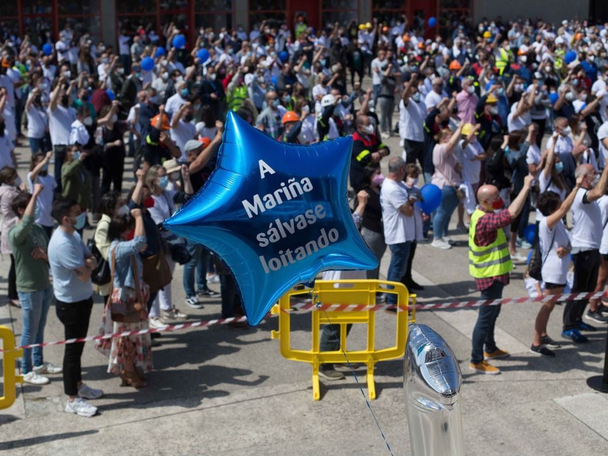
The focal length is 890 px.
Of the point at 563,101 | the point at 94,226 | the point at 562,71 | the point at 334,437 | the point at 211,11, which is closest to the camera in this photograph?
the point at 334,437

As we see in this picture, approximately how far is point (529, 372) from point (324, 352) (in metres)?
1.84

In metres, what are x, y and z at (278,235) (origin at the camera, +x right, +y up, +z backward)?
(-0.14, -0.04, -4.98)

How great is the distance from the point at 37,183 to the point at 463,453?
24.3ft

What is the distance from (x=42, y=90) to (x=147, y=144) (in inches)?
218

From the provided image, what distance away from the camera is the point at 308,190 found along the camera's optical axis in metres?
5.09

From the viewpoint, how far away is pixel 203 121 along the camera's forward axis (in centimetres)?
1273

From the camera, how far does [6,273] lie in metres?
10.8

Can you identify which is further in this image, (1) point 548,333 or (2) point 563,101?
(2) point 563,101

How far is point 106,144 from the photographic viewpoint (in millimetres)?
12922

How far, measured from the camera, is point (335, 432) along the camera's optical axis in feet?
22.4

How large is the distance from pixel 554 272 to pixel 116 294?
12.8ft

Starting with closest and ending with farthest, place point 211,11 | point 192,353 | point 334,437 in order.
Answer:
point 334,437, point 192,353, point 211,11

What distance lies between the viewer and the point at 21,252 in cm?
755

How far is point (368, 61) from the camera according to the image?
28697 mm

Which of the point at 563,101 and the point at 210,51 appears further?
the point at 210,51

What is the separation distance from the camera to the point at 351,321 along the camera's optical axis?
7636mm

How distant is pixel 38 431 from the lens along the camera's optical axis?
271 inches

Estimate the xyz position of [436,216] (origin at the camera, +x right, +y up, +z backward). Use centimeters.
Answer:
(177, 16, -1183)

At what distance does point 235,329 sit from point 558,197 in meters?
3.38

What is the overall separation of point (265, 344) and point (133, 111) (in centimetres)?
728

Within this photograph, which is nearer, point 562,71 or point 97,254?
point 97,254

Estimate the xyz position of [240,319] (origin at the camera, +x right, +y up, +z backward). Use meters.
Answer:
(-0.61, -0.88, -8.53)
